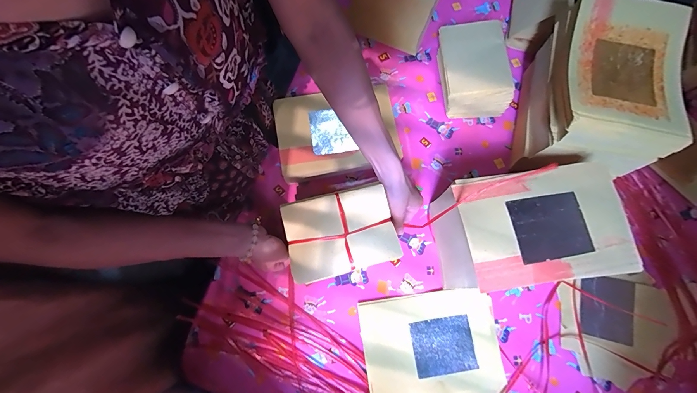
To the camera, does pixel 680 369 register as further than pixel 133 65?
Yes

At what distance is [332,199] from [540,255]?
300 millimetres

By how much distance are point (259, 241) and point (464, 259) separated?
300 mm

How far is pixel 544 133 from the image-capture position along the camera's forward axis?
1.706 ft

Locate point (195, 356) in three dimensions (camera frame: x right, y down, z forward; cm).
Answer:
(-26.1, 27.1, 52.4)

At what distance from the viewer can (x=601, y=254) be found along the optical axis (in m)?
0.419

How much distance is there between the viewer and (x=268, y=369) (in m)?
0.521

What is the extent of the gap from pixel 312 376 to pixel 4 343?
38.4cm

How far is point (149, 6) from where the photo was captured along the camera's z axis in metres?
0.194

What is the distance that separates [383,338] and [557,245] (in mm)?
310

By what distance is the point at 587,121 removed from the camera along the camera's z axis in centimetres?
43.7

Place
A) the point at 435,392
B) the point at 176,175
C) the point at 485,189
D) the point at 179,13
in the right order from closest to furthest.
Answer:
1. the point at 179,13
2. the point at 176,175
3. the point at 485,189
4. the point at 435,392

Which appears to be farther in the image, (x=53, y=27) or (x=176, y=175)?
(x=176, y=175)

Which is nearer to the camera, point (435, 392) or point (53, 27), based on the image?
point (53, 27)

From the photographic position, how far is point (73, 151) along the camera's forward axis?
0.658 ft

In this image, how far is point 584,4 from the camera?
0.476 meters

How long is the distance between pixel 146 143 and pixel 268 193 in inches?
14.05

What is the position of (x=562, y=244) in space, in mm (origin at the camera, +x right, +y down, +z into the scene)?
(292, 65, 421)

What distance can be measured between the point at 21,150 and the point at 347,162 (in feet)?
1.448

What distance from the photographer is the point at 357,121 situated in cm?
41.7

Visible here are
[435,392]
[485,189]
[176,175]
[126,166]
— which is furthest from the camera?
[435,392]

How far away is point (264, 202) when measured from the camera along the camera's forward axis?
597 millimetres

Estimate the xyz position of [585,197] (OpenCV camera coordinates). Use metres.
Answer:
(0.338, 0.001, 0.439)
